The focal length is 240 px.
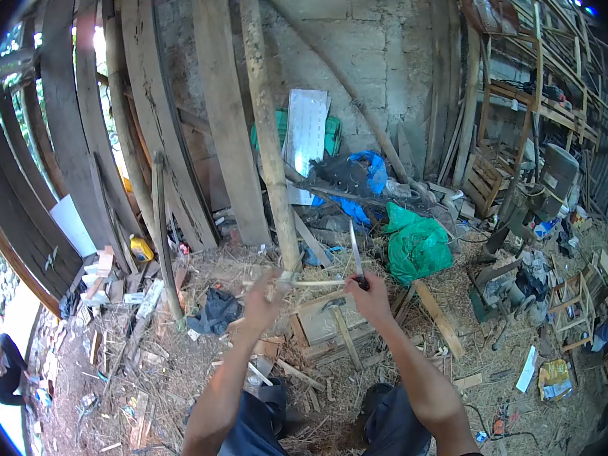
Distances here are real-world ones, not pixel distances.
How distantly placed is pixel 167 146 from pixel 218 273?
0.695 m

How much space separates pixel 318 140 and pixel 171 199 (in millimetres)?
884

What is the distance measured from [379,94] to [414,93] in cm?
26.8

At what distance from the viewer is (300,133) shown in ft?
4.082

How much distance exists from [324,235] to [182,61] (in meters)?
1.295

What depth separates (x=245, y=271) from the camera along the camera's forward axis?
114.5 cm

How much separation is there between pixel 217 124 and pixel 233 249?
0.675m

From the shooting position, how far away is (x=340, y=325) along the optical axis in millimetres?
664

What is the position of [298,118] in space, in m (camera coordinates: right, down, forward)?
(-0.033, -0.616, 1.220)

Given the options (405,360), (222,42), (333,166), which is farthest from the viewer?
(333,166)

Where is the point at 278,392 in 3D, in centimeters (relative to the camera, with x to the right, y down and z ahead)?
(-9.8, 61.0, 70.9)

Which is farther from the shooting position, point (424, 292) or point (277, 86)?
point (277, 86)

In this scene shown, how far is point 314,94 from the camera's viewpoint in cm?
118.4

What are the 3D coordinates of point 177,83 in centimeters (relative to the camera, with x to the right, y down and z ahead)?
(-74.2, -85.0, 103.1)

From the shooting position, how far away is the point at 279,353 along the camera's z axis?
0.821 metres

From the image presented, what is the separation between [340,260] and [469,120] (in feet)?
3.970

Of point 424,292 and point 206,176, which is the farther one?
point 206,176

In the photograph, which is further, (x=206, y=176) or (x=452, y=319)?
(x=206, y=176)

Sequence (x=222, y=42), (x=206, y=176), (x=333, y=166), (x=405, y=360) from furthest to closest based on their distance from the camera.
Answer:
(x=206, y=176) > (x=333, y=166) > (x=222, y=42) > (x=405, y=360)

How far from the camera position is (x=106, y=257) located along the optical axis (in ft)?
3.387

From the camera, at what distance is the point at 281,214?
0.956 meters

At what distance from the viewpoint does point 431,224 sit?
0.965m

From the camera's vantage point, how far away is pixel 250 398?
34.7 centimetres
